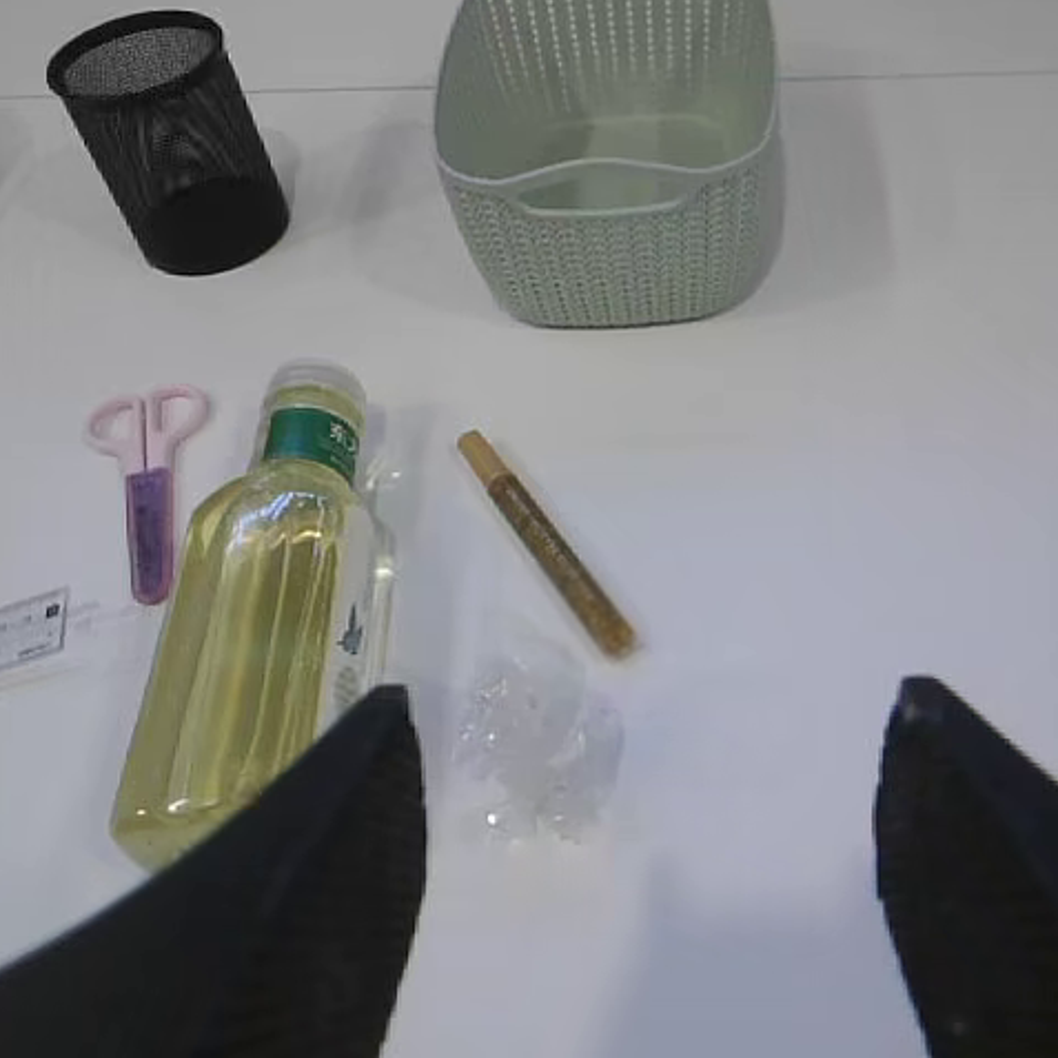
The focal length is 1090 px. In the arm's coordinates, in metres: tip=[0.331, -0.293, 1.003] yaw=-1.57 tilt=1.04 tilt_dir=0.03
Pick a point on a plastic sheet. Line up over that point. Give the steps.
Plastic sheet: pixel (535, 753)
Going straight down, the gripper lands at: (679, 1048)
Gap right in the image: about -0.047 m
Gap up in the image: about 0.093 m
Image right, in the arm's axes = (cos(yaw), sin(yaw)) = (cos(-1.57), sin(-1.57)) = (0.001, -1.000)
Image up, in the arm's axes = (-sin(yaw), cos(yaw)) = (1.000, 0.001)
Move = gap right * image right + gap up * image up = -0.047 * (0.001, -1.000) + 0.093 * (1.000, 0.001) = (0.093, 0.047) m
Target = tip + move = (0.331, -0.293) + (0.093, 0.047) = (0.424, -0.246) m
Distance to move = sqrt(0.093^2 + 0.047^2) = 0.104 m
Already lined up (within 0.02 m)? 0.104 >= 0.02, so no
